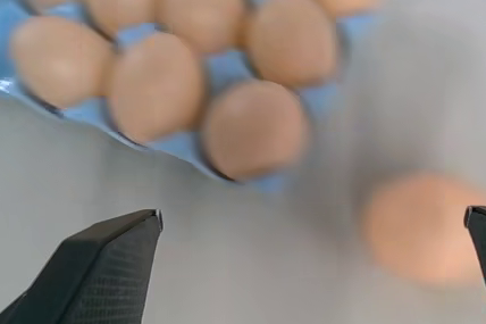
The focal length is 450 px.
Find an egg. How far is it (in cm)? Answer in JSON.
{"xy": [157, 79], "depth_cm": 17.8}
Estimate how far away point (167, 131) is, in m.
0.180
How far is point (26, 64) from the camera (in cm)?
18.7
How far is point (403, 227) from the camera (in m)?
0.154
